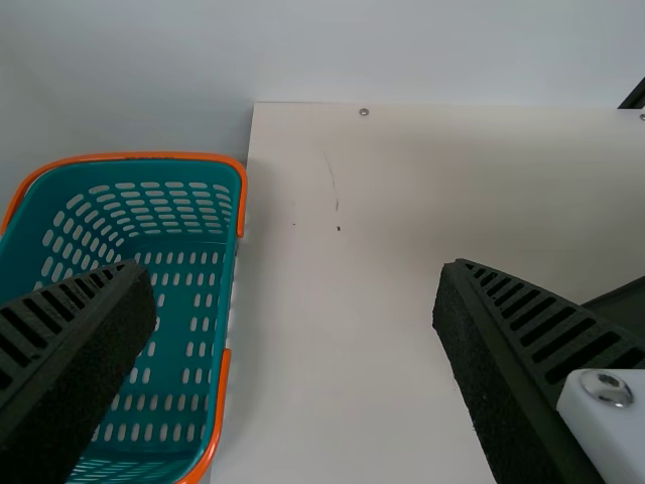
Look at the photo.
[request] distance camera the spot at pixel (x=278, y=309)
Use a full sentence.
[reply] Relative to the camera, the spot at pixel (x=278, y=309) sits at a depth of 45.4cm.
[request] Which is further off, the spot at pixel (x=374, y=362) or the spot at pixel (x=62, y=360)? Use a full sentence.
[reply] Of the spot at pixel (x=374, y=362) and the spot at pixel (x=62, y=360), the one sitting further away is the spot at pixel (x=374, y=362).
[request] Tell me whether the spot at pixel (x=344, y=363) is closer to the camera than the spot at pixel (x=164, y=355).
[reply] Yep
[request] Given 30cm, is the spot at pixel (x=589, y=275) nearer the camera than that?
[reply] Nope
